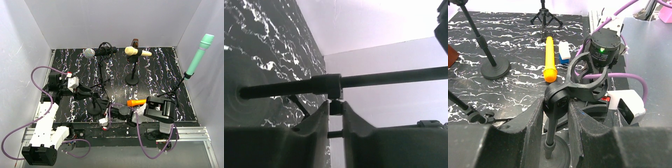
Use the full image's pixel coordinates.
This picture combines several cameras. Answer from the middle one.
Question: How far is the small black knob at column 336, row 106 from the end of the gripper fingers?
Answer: I estimate 10 mm.

